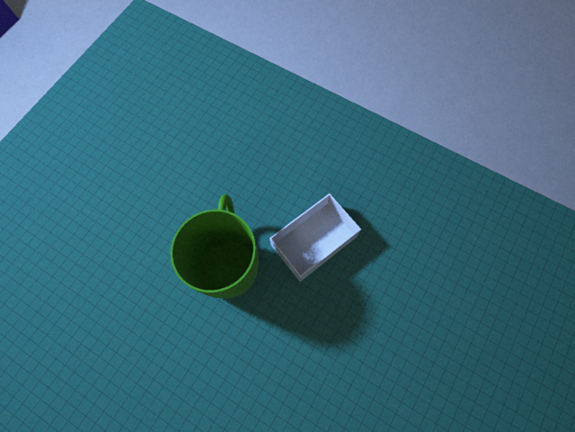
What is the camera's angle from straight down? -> 19°
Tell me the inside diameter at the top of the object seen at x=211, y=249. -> 0.092 m
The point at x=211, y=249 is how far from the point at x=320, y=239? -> 0.157 m
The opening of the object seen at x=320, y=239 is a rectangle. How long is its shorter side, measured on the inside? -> 0.064 m
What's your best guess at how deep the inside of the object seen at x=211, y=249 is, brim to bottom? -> 0.111 m
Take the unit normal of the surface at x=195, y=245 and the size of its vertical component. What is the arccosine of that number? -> 85°
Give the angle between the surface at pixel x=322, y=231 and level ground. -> 0°
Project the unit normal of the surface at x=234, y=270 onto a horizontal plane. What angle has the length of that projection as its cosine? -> 90°
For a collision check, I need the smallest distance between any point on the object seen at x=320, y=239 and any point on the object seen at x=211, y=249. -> 0.024 m
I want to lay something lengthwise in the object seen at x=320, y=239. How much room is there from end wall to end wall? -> 0.103 m
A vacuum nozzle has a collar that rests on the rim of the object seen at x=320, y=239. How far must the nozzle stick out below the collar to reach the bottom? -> 0.036 m
